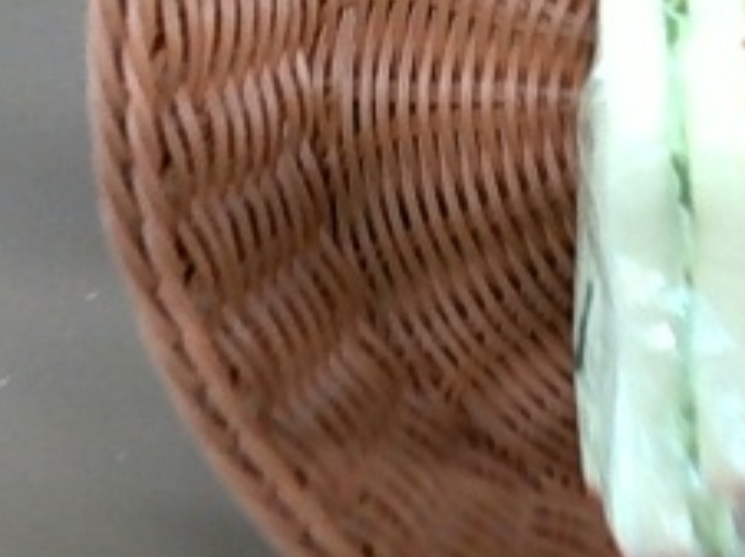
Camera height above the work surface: 309 millimeters.
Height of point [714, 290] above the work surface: 102 millimeters.
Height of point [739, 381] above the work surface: 109 millimeters.
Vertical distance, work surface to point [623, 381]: 103 millimeters.
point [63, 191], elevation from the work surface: 0 millimeters.
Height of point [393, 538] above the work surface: 43 millimeters.
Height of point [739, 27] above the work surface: 77 millimeters.
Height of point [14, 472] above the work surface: 0 millimeters.
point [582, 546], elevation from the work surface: 19 millimeters.
